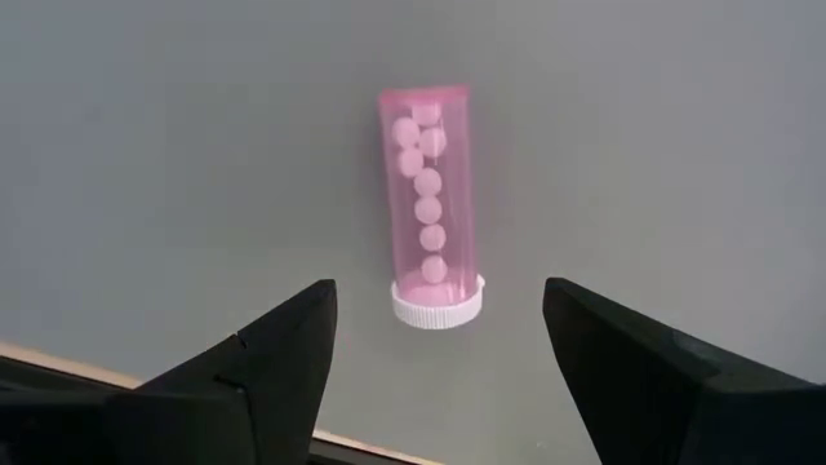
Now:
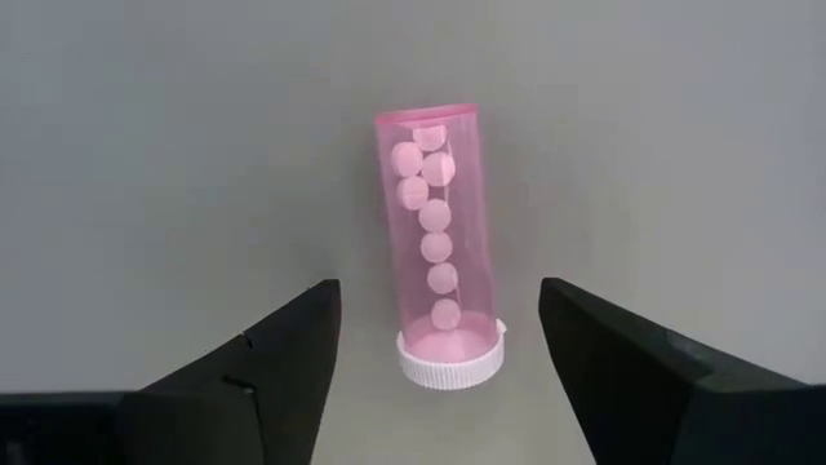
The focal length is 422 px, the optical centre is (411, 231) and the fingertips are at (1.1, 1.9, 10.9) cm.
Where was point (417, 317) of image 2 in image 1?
[409, 269]
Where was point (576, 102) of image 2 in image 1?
[562, 88]
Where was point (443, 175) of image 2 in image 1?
[436, 148]
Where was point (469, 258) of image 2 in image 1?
[455, 221]
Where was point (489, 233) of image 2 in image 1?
[476, 201]
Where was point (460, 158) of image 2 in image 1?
[451, 134]
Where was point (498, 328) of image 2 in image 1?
[478, 282]
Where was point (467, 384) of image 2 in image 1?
[449, 325]
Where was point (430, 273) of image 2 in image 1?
[422, 233]
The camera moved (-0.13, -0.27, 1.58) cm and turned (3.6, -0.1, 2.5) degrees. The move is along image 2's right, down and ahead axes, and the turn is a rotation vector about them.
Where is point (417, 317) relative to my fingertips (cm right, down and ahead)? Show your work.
In image 1: (409, 269)
Lens distortion: small
With the camera's turn undone = (409, 269) rotated by (-3.6, 0.1, -2.5) degrees = (412, 296)
Disparity in y = 296 − 317 = -21 px
Pixels from centre = 296 − 231 = 65 px
Depth = (focal length × move down − pixels from centre × move ahead) / disparity = (422 × (-0.27) − 65 × 1.58) / (-21) = (-113.94 − 102.7) / (-21) = -216.64 / (-21) = 10.3 cm
Right of the camera = (x − centre x) × depth / focal length = (417 − 411) × 10.3 / 422 = 0.1 cm
Down from the camera = (y − centre y) × depth / focal length = (317 − 231) × 10.3 / 422 = 2.1 cm
From the fingertips = (right, down, depth) − fingertips = (0.1, 2.1, 10.3) − (1.1, 1.9, 10.9) = (-1.0, 0.2, -0.6) cm
Between the fingers? yes
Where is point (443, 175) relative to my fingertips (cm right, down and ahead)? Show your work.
In image 1: (436, 148)
Lens distortion: small, but there's too little parallax to triangulate reliably
Depth by eye ≈ 9.8 cm
Right of the camera = (x − centre x) × depth / focal length = (443 − 411) × 9.8 / 422 = 0.7 cm
Down from the camera = (y − centre y) × depth / focal length = (175 − 231) × 9.8 / 422 = -1.3 cm
From the fingertips = (right, down, depth) − fingertips = (0.7, -1.3, 9.8) − (1.1, 1.9, 10.9) = (-0.4, -3.2, -1.1) cm
Between the fingers? no
